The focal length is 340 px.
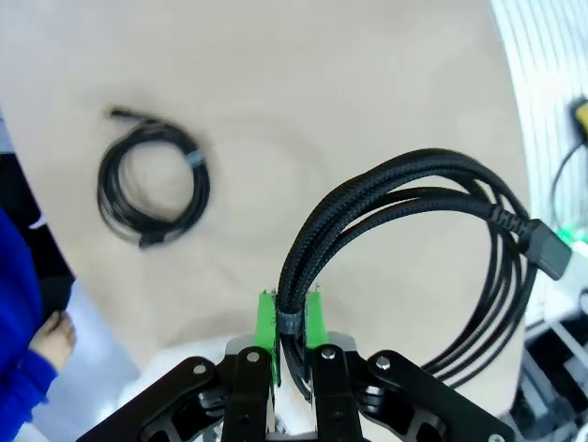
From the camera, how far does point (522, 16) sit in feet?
1.304

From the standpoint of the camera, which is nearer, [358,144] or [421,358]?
[358,144]

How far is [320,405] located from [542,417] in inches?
74.86

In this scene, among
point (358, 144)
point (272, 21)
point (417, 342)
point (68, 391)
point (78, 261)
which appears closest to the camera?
point (272, 21)

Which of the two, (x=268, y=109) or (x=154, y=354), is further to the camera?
(x=154, y=354)

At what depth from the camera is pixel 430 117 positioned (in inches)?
12.93

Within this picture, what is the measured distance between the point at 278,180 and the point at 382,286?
0.180m

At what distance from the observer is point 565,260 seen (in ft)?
0.413

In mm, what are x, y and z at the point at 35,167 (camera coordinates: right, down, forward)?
(-329, -70, 341)

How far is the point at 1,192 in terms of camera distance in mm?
461

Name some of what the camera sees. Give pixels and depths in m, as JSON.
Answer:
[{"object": "chunky plug", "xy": [547, 249], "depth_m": 0.127}]

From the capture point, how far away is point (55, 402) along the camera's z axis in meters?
1.855

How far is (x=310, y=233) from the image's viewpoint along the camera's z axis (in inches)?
4.96

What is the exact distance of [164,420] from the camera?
0.082m

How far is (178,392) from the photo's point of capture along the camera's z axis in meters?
0.088

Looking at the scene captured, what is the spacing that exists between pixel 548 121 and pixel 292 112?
0.473 m

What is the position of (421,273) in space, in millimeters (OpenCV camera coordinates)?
(157, 64, 396)

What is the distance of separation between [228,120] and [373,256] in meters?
0.221
